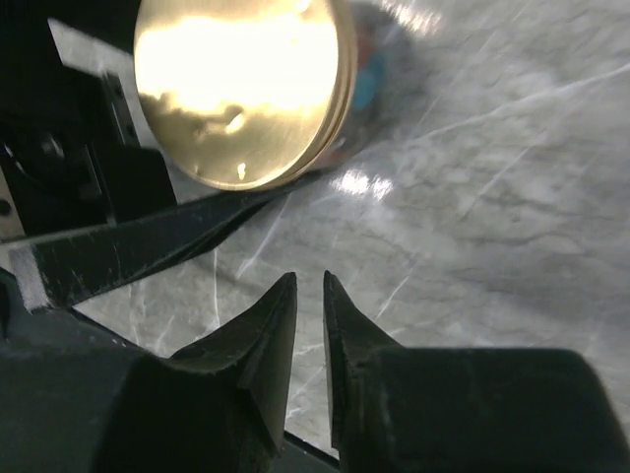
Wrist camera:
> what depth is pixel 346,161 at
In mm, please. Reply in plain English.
In this image, the depth of pixel 346,161 is roughly 192mm.
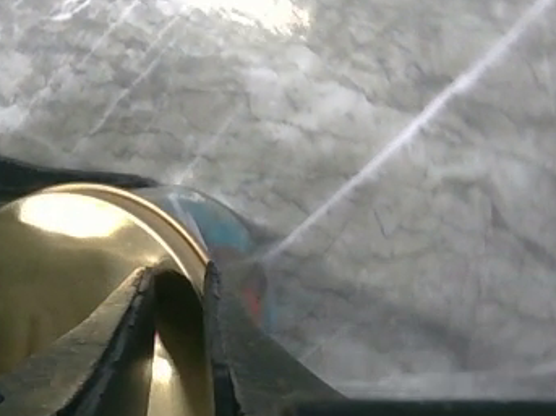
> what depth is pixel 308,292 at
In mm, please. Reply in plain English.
In this image, the depth of pixel 308,292 is roughly 214mm.
